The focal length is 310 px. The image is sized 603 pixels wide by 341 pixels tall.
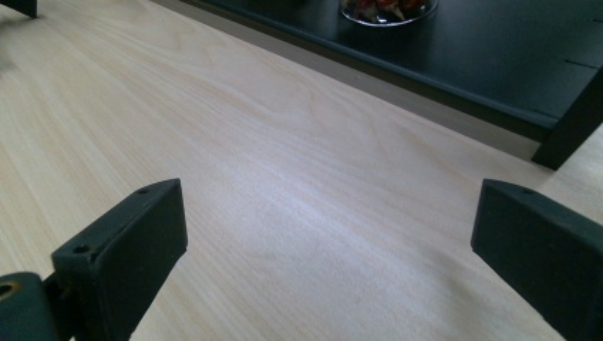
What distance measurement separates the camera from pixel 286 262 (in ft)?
0.411

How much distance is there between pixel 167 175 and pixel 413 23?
0.169 metres

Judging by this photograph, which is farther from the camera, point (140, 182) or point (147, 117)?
point (147, 117)

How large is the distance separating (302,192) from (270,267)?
0.037 m

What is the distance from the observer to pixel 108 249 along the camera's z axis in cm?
6.0

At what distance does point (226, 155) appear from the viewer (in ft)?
0.536

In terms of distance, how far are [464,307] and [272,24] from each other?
18.6 centimetres

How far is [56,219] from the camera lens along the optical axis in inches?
6.18

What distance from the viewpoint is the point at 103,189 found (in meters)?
0.163

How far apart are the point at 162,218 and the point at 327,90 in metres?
0.127

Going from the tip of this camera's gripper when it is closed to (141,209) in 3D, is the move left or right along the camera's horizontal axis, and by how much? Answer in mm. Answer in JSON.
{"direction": "left", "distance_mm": 47}

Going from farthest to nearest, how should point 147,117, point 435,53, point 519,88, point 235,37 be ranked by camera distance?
point 235,37 > point 147,117 > point 435,53 > point 519,88

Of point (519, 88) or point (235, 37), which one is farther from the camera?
point (235, 37)

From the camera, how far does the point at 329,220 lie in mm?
133

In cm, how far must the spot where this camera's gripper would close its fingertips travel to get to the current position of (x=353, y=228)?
2.8

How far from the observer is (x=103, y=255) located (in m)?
0.059

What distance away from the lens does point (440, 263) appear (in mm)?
116

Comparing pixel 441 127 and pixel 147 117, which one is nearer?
pixel 441 127

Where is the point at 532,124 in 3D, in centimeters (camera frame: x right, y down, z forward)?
(9.6, -1.9, 12.8)

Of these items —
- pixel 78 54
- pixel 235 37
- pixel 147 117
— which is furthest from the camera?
pixel 78 54

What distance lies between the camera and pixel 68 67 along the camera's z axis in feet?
0.803

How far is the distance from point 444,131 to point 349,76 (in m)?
0.065

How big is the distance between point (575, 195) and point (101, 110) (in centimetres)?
26.1

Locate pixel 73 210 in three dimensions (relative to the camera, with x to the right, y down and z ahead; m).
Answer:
(-0.118, 0.021, 0.158)

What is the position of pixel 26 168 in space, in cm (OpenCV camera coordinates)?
(-16.4, -0.1, 18.3)

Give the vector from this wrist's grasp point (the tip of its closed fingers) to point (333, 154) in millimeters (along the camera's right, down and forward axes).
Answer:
(7, -14, 41)

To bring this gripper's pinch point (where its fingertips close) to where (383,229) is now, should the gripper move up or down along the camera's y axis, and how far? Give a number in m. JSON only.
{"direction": "down", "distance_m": 0.018}
